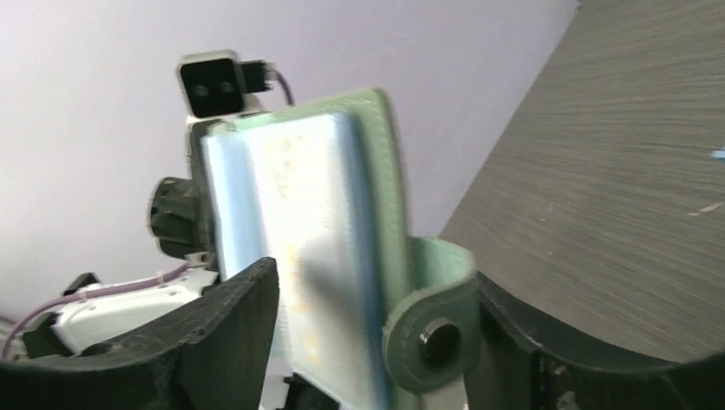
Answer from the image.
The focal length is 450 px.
The picture puts the surface at (244, 194) at a depth of 18.1 cm.
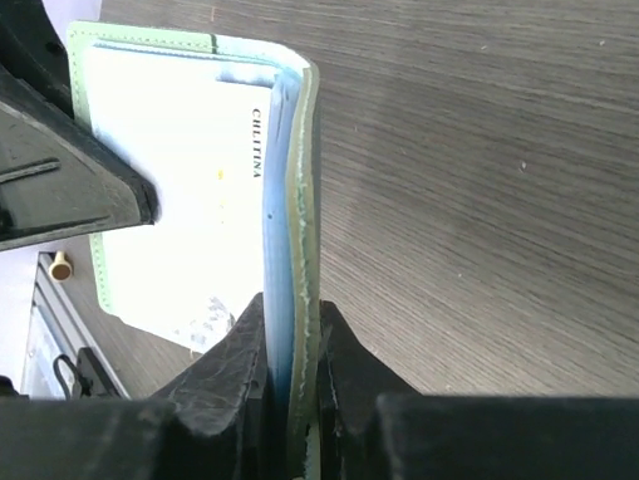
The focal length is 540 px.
The picture puts the surface at (103, 170) at a depth of 16.3 cm.
